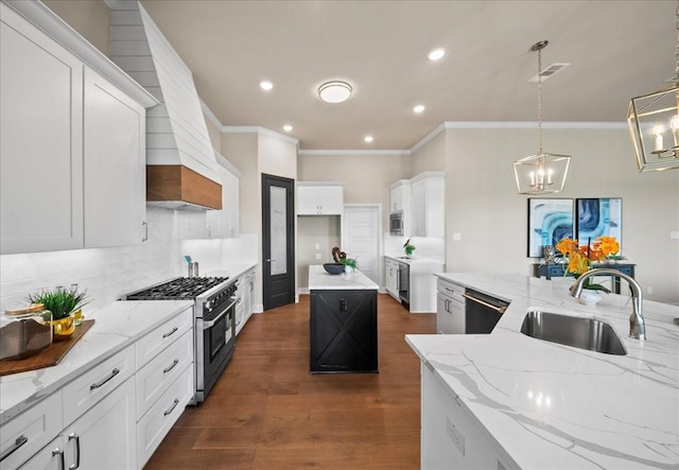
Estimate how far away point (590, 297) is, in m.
1.92
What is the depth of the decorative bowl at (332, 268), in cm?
348.2
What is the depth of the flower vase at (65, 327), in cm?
139.5
